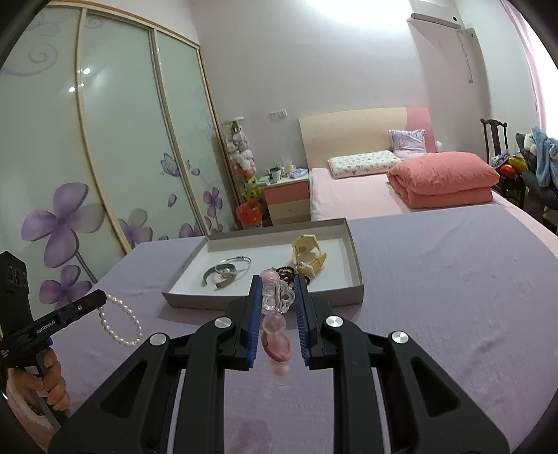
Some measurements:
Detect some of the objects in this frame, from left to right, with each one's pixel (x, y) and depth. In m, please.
- red trash bin: [249, 213]; 2.085 m
- brown beaded bracelet: [287, 274]; 0.352 m
- pink nightstand: [287, 201]; 2.099 m
- yellow hair claw clip: [308, 259]; 0.382 m
- gray shallow box: [339, 282]; 0.311 m
- white floral pillow: [378, 162]; 1.670 m
- pink folded quilt: [447, 172]; 0.903 m

